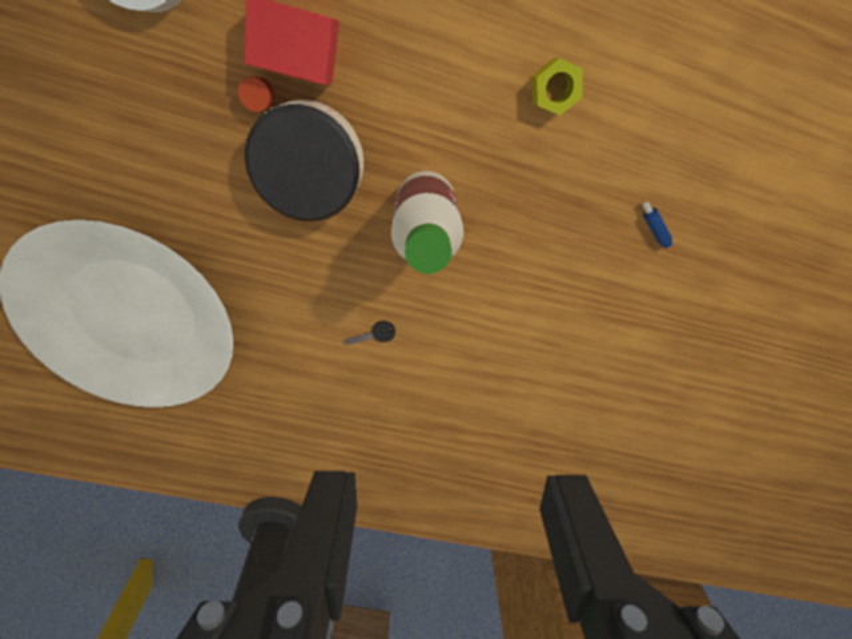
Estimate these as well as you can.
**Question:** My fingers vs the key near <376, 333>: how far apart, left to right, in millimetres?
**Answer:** To be in line with the key near <376, 333>, the fingertips should slide 55 mm to the left.

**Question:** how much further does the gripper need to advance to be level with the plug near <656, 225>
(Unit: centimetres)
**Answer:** For the fingertips to be even with the plug near <656, 225>, the arm must advance 28.5 cm.

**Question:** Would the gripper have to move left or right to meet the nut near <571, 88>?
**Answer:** To bring the tool in line with the nut near <571, 88>, nudge it right.

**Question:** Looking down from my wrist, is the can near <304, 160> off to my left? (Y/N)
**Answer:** Y

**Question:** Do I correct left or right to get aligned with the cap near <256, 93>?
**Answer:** The cap near <256, 93> is positioned to the gripper's left.

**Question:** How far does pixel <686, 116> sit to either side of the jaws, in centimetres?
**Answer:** The side offset from the fingertips to pixel <686, 116> works out to 19.8 cm to the right.

